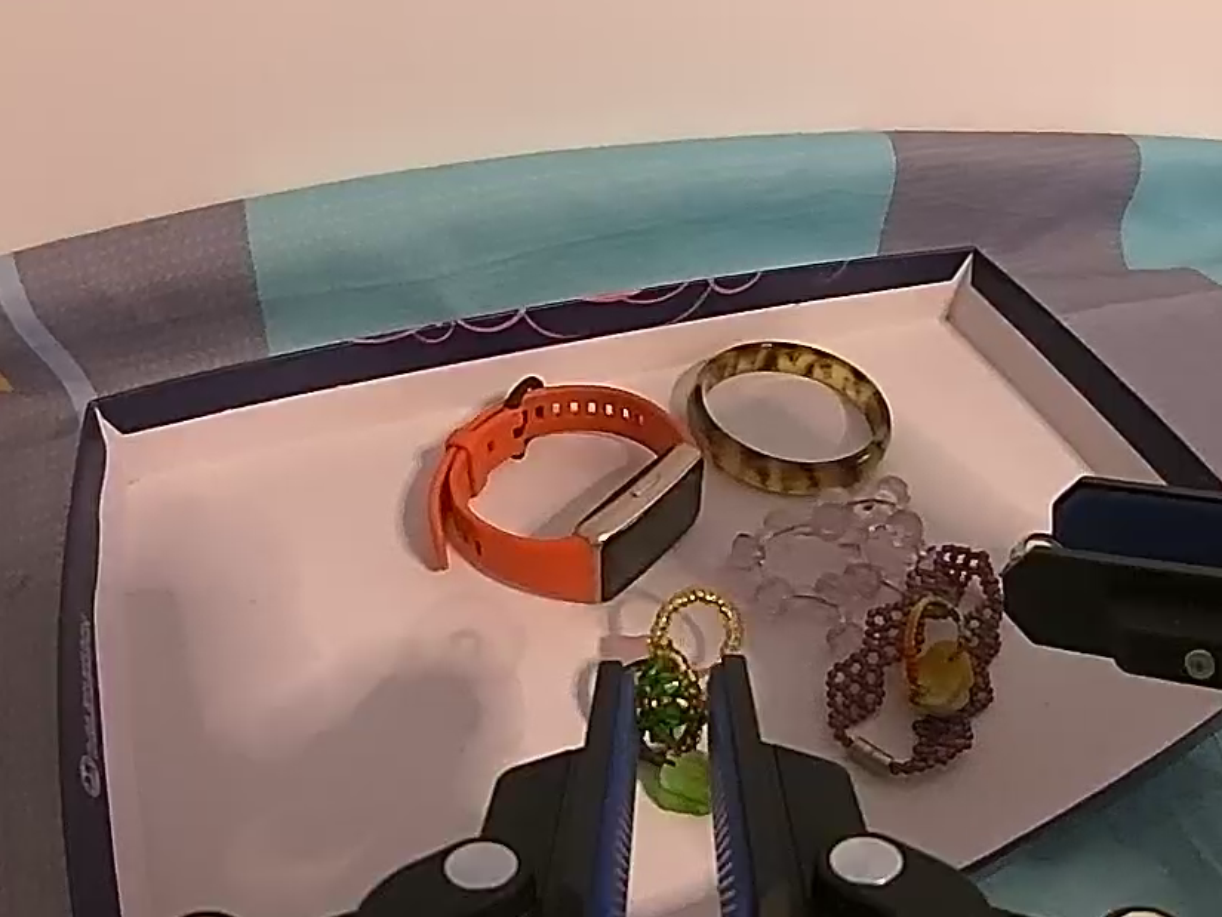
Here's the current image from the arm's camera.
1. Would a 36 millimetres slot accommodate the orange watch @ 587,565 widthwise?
no
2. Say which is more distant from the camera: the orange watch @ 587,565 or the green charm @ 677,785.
The orange watch lies farther out.
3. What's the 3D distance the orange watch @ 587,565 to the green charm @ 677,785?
About 5.6 centimetres, straight-line.
